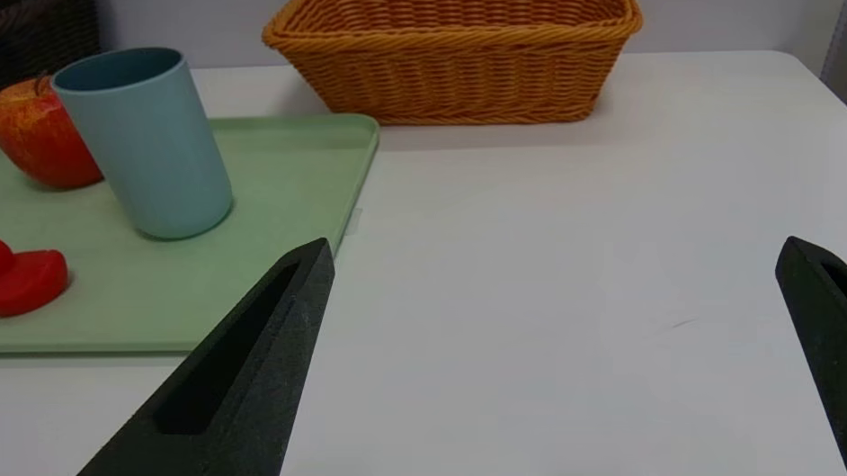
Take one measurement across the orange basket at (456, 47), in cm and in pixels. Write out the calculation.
True span ≈ 25.6 cm
Opposite edges: (283, 55), (625, 40)
Apparent span = √((625 − 283)² + (55 − 40)²) = 342 px
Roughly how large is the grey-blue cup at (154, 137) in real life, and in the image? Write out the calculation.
True span ≈ 12.1 cm
Opposite edges: (108, 53), (205, 231)
Apparent span = √((205 − 108)² + (231 − 53)²) = 203 px
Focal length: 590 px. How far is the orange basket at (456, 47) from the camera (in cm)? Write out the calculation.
Distance = focal length × true span / apparent span = 590 × 25.6 / 342 = 44.2 cm
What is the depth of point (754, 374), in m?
0.283
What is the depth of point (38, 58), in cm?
49.9
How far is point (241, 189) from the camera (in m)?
0.430
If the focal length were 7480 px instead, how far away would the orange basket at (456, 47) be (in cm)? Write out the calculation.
Distance = focal length × true span / apparent span = 7480 × 25.6 / 342 = 559.9 cm
